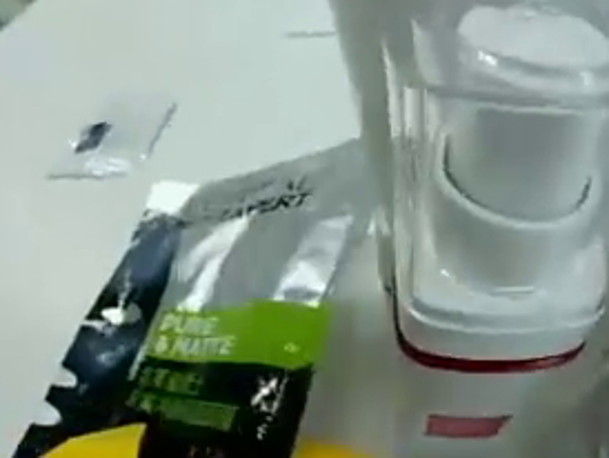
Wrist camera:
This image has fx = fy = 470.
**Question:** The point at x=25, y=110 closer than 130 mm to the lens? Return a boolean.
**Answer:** false

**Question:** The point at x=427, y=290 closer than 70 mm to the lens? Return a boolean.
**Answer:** true

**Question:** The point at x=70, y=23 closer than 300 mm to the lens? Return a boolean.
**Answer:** false

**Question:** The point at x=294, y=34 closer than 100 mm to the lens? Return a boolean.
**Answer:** false

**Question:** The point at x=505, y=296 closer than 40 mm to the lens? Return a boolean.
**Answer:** false

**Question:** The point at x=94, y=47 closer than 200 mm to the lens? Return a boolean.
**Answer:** false

